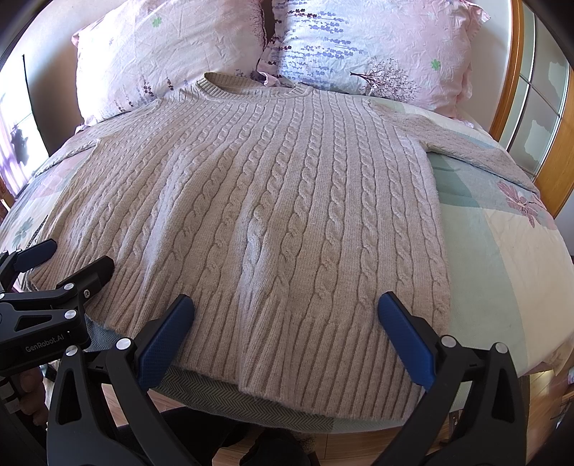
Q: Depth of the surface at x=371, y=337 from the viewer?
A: 0.100 m
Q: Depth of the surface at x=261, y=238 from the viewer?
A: 0.133 m
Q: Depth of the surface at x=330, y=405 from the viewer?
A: 0.079 m
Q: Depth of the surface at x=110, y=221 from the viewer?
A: 0.143 m
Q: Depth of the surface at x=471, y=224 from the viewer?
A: 0.153 m
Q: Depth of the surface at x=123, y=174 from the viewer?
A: 0.183 m
